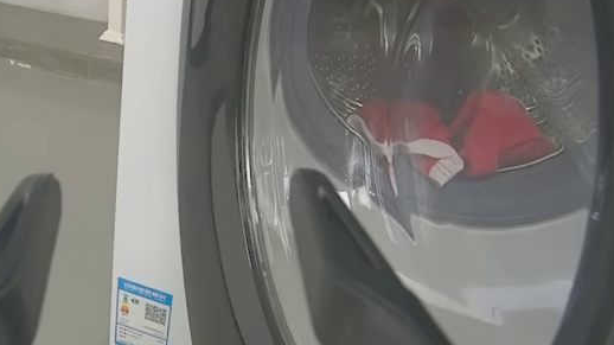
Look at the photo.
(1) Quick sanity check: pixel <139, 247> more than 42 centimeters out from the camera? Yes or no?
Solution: Yes.
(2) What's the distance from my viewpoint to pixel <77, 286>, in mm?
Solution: 747 millimeters.
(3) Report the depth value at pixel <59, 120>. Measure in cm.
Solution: 106.7 centimeters.
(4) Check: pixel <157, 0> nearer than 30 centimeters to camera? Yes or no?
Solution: No.
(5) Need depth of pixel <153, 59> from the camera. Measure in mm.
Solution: 483 millimeters.
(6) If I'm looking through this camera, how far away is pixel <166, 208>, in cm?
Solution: 56.0 centimeters.
